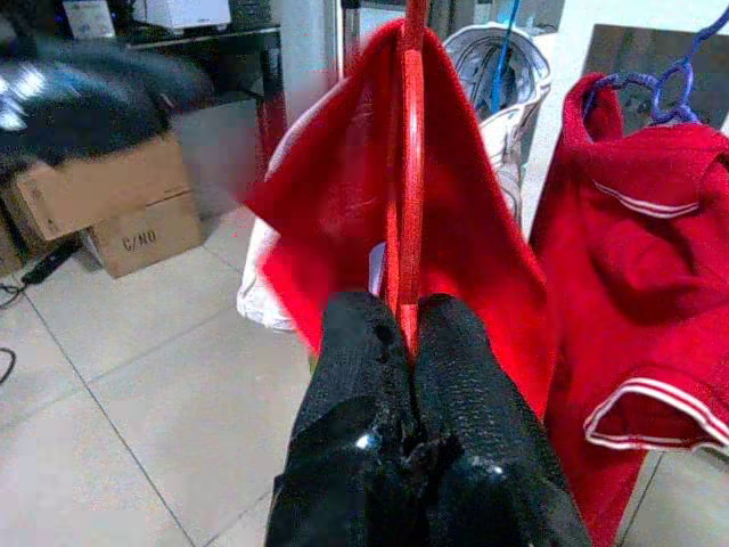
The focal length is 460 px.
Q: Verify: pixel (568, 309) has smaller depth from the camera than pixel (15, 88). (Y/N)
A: N
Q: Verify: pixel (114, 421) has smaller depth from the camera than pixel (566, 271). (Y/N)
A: N
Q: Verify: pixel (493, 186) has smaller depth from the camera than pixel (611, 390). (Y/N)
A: Y
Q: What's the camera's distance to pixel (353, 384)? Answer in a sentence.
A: The depth is 64 millimeters.
